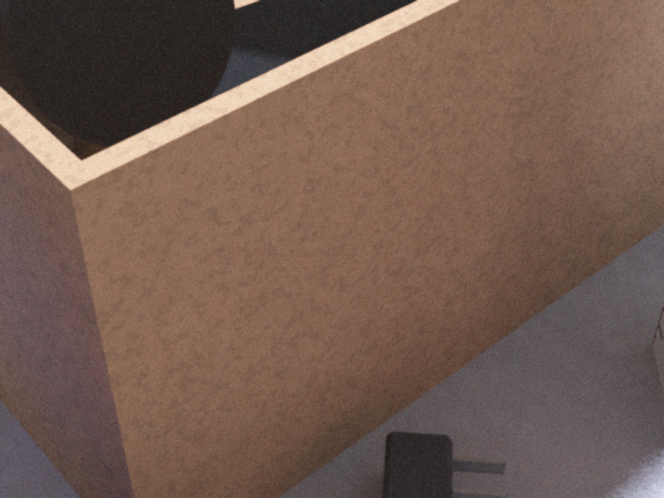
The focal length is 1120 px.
Operator: what depth is the spot at [91, 93] at
1. 20 inches 2. 32 inches 3. 13 inches
Robot: 3.
Operator: At what distance from the camera does the spot at [498, 363] appear?
1. 17 inches 2. 10 inches
Robot: 1.
Operator: Looking at this photo, what's the depth of the spot at [179, 29]?
1. 66 inches 2. 14 inches 3. 30 inches
Robot: 2.
Operator: Estimate depth: the spot at [355, 344].
1. 14 inches 2. 24 inches
Robot: 1.
Operator: In this image, is the spot at [37, 95] over 5 inches away from the camera?
1. Yes 2. No
Robot: 1.
Operator: What distance is the spot at [181, 101] from the camera at?
1. 14 inches 2. 29 inches 3. 124 inches 4. 60 inches
Robot: 1.
